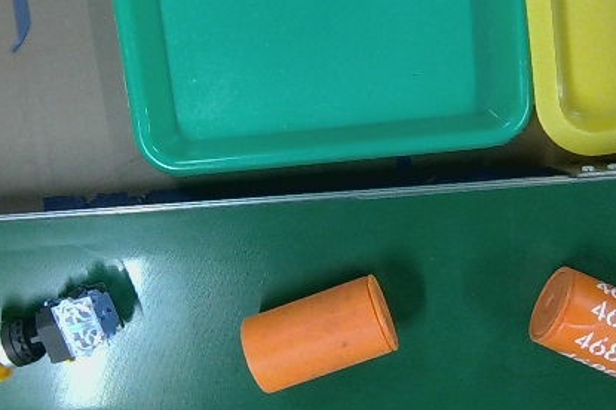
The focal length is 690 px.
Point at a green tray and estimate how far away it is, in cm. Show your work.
Pixel: (300, 28)
Opposite edges: (119, 35), (523, 0)
Apparent size = sqrt((523 - 119)^2 + (35 - 0)^2) = 406 px
Physical size ≈ 24.8 cm
Depth = focal length * physical size / apparent size = 690 * 24.8 / 406 = 42.1 cm
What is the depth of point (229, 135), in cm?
45.8
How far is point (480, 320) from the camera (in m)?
0.412
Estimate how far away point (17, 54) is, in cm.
45.6
